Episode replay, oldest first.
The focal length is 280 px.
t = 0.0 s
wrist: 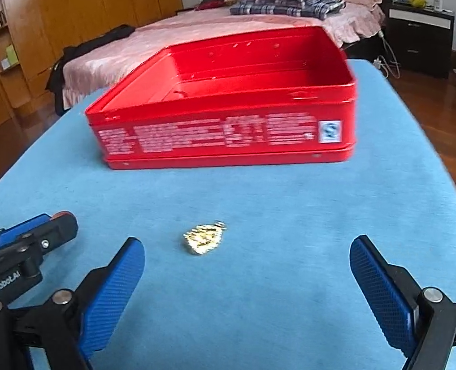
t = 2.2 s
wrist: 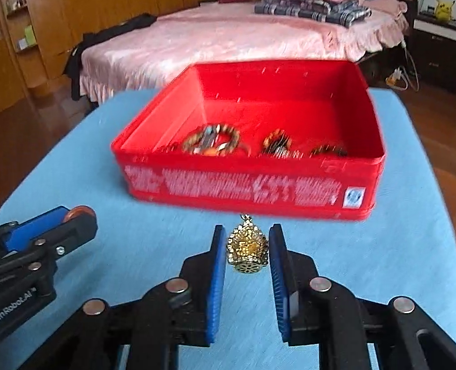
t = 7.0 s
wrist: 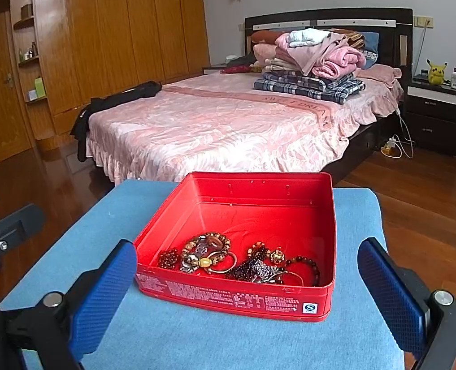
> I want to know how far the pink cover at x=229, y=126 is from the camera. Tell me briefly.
Close to 1055 mm.
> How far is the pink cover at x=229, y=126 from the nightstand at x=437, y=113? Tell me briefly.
It comes to 1493 mm.
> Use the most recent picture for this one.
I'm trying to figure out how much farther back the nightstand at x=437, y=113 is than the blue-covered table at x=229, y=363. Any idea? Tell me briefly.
The nightstand at x=437, y=113 is farther by 1190 mm.
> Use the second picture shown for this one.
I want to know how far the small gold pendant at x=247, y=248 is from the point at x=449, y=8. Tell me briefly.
2054 mm or so.
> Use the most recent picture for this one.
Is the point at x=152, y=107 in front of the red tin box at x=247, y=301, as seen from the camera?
No.
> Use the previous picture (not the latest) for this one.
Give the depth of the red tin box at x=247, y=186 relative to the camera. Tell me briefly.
Roughly 227 mm from the viewpoint.
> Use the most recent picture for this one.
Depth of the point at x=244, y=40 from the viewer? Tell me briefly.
Close to 3031 mm.
